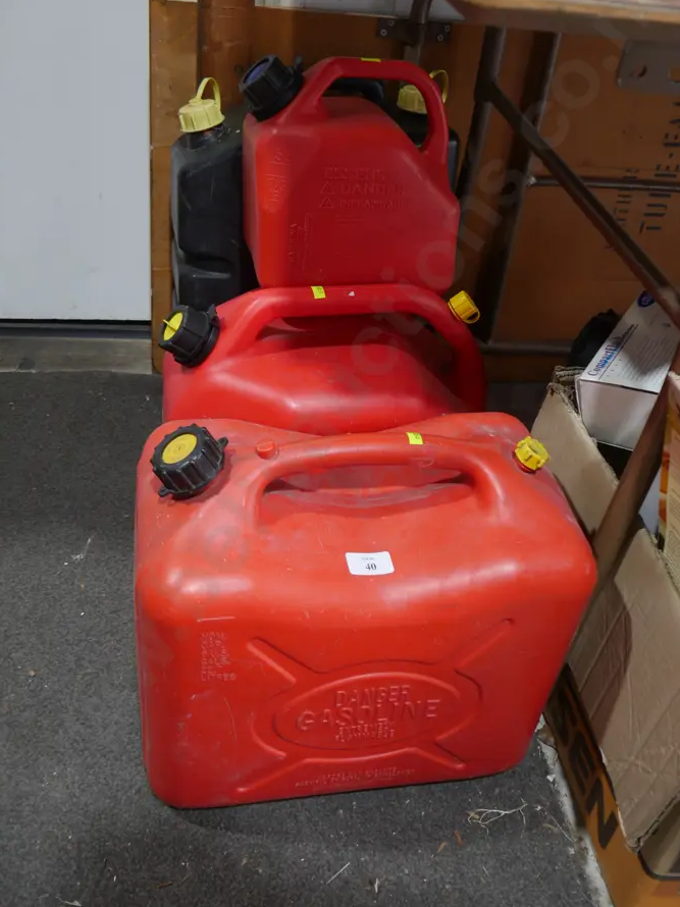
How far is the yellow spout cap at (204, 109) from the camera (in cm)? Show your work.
Edge pixels: (202, 78), (202, 132)
Actual span ≈ 8.1 cm
Span in the image = 132 - 78 = 54 px
Focal length ≈ 840 px
Depth = focal length * actual span / span in the image = 840 * 8.1 / 54 = 126.0 cm
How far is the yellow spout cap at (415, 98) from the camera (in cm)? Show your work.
Edge pixels: (396, 106), (448, 81)
Actual span ≈ 9.3 cm
Span in the image = sqrt((448 - 396)^2 + (106 - 81)^2) = 58 px
Depth = focal length * actual span / span in the image = 840 * 9.3 / 58 = 134.7 cm
